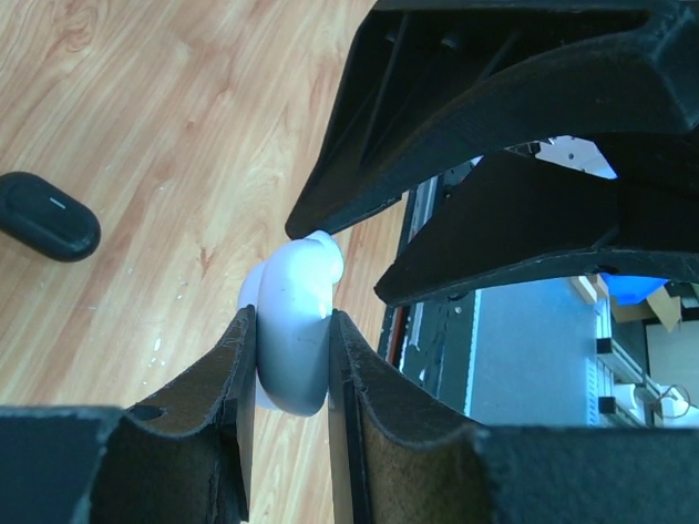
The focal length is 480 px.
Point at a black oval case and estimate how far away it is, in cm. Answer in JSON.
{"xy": [31, 211], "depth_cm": 27.6}
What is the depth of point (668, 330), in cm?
363.4
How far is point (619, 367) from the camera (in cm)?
88.1
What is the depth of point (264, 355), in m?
0.135
